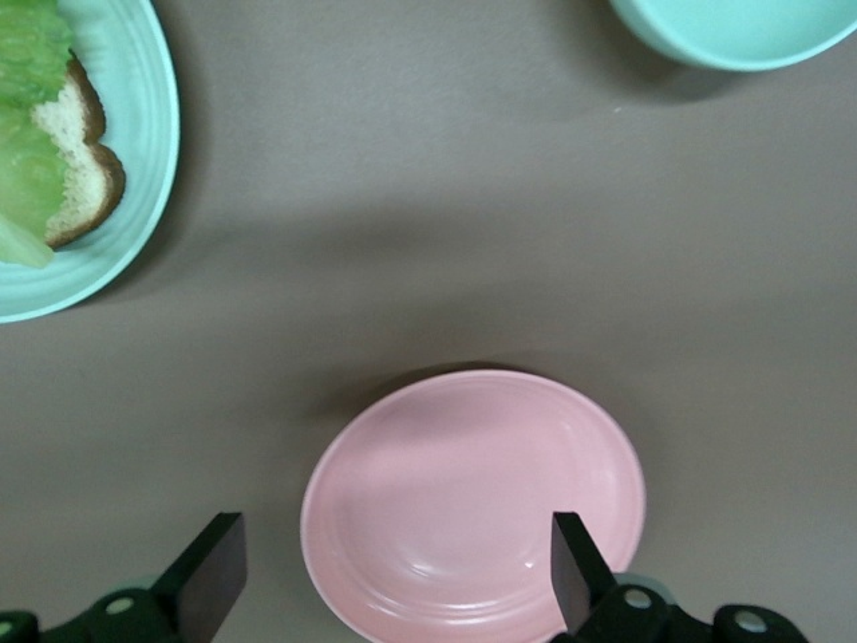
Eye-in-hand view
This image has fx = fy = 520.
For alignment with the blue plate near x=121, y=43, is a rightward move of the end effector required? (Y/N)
N.
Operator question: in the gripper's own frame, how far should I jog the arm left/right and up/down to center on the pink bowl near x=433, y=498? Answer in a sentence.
The in-plane displacement from the gripper axis to the pink bowl near x=433, y=498 amounts to 1.0 centimetres right and 5.5 centimetres down.
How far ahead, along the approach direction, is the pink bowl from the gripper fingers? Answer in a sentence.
The pink bowl lies ahead of the gripper tips, along the gripper axis, by 14.6 centimetres.
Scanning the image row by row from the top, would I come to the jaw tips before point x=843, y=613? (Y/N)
Y.
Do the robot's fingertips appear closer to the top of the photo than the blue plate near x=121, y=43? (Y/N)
N.
